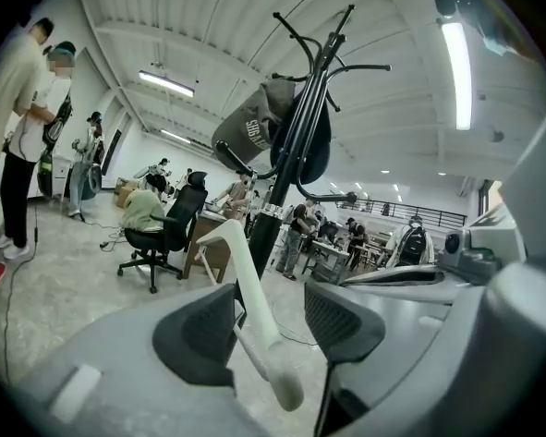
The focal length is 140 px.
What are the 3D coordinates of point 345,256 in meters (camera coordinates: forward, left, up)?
(2.559, -1.455, -0.757)

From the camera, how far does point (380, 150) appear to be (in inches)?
85.80

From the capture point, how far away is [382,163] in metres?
2.525

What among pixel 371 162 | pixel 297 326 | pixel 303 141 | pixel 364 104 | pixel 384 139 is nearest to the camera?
pixel 303 141

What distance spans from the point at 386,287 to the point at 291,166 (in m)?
0.248

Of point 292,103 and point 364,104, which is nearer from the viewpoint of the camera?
point 292,103

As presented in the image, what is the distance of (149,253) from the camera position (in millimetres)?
1167

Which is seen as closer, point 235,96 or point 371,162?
point 235,96

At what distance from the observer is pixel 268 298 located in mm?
1608

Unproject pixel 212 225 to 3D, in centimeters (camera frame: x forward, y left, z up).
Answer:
(140.7, 63.7, -7.9)

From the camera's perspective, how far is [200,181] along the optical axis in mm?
1371

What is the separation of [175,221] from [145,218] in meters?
0.355

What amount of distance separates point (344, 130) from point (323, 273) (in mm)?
2889

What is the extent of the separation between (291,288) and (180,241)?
1754 mm

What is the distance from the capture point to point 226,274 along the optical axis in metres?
1.838

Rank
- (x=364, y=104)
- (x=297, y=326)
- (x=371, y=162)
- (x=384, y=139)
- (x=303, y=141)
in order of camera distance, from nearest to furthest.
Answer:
(x=303, y=141), (x=297, y=326), (x=364, y=104), (x=384, y=139), (x=371, y=162)

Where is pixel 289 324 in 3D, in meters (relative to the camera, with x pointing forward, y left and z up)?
(1.236, -0.176, -1.100)

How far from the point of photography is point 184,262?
158.4cm

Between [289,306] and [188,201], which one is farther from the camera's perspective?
[289,306]

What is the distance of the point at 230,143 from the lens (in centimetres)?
28.2

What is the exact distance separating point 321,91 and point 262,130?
0.198 metres

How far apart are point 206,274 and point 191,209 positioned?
0.875m

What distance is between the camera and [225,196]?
220.3cm
